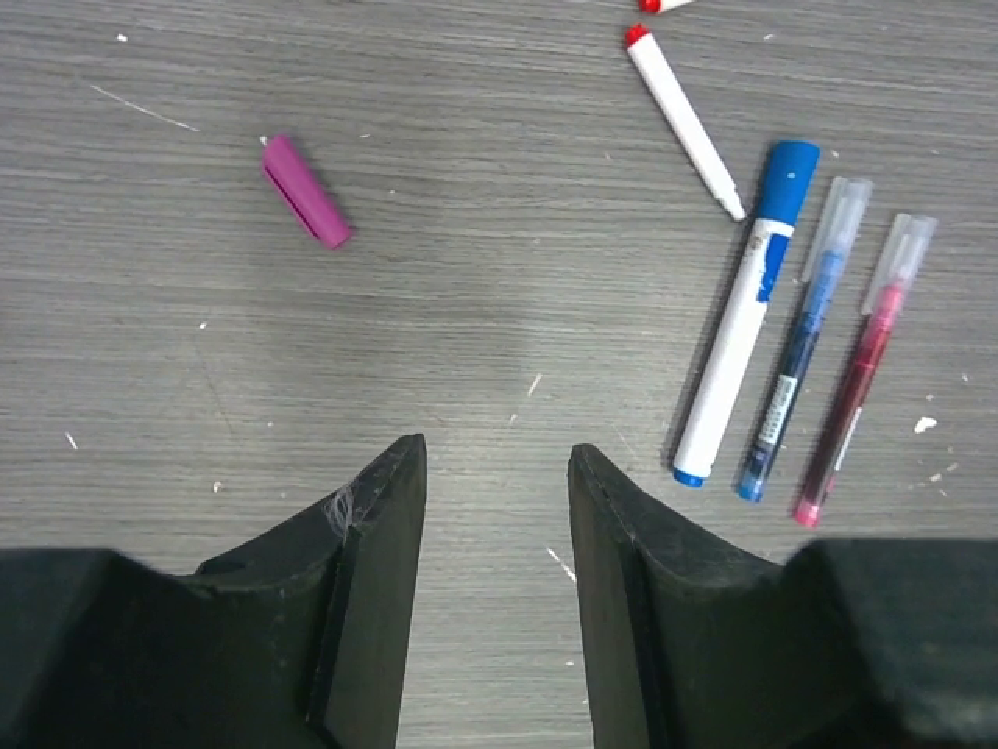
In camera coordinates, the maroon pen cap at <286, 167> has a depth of 21.5 cm.
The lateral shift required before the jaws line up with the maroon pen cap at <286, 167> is 7.4 cm to the left.
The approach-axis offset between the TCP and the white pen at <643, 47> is 15.3 cm.
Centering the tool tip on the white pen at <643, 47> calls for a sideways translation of 5.4 cm to the right.
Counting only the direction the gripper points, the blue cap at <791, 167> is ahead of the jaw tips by 12.9 cm.
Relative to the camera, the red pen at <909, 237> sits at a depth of 25.1 cm.
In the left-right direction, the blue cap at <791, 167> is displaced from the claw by 11.4 cm to the right.
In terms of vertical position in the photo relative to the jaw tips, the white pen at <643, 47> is further up.
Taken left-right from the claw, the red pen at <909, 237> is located 17.2 cm to the right.
